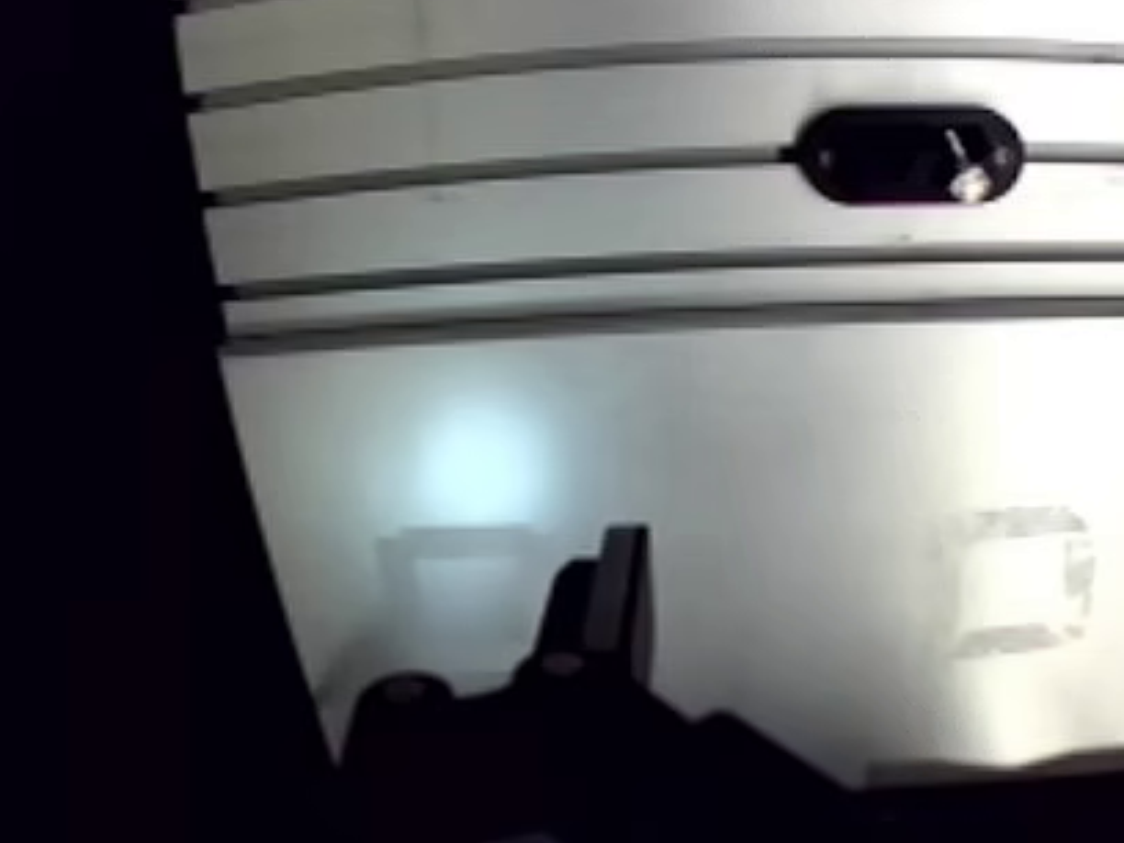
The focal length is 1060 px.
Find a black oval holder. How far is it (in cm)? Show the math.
Location: (877, 155)
Edge pixels: (904, 106), (904, 205)
Size in pixels = 205 - 106 = 99 px
Actual size: about 4.6 cm
Distance from the camera = focal length * actual size / size in pixels = 1060 * 4.6 / 99 = 49.3 cm
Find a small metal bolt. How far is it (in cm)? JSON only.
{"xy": [962, 166], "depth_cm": 46.4}
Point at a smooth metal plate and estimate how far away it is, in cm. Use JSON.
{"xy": [747, 447], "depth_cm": 53.0}
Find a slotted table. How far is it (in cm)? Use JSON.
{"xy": [665, 92], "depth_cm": 46.2}
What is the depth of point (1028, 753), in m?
0.630
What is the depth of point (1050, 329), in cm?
50.6
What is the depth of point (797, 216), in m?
0.490
